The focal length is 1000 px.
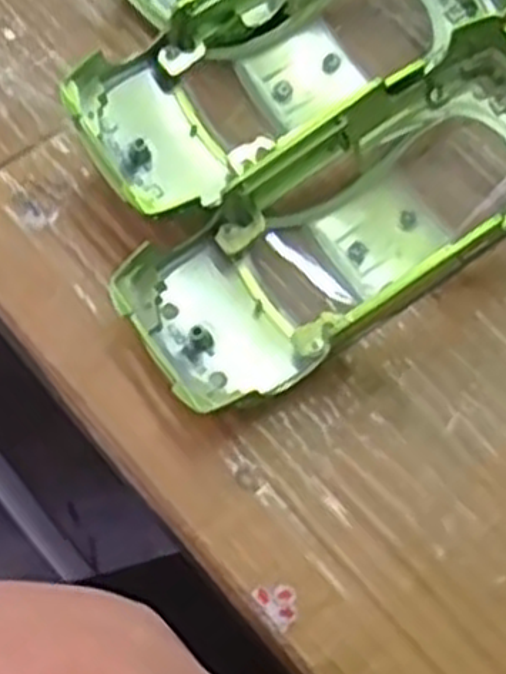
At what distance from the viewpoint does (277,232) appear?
0.988 feet

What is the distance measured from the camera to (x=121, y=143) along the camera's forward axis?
291mm

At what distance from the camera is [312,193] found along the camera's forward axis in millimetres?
303

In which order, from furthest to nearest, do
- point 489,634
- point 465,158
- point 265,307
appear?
point 465,158 > point 265,307 > point 489,634

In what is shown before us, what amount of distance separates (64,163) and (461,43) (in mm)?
118

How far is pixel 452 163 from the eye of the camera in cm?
31.4

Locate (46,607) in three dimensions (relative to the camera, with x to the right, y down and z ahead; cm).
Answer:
(-4.9, 6.5, 23.2)

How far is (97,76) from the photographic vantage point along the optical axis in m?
0.29

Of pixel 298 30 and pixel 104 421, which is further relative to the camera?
pixel 298 30

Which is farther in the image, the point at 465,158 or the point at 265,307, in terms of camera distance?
the point at 465,158

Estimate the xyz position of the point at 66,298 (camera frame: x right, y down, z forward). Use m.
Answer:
(-0.053, -0.011, 0.281)

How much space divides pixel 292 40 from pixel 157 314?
10.1cm

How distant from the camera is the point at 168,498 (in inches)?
10.39

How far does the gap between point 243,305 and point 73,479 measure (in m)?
0.86

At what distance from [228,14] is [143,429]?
0.419ft

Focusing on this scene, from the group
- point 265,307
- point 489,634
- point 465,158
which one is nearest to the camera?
point 489,634

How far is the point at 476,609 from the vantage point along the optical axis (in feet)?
0.84

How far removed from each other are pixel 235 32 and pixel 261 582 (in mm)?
167

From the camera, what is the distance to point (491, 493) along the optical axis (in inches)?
10.61

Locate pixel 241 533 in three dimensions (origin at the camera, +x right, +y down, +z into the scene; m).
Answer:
(-0.003, 0.052, 0.261)

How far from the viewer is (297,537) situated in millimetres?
261

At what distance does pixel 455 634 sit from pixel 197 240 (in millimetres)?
126

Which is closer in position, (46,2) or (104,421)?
(104,421)
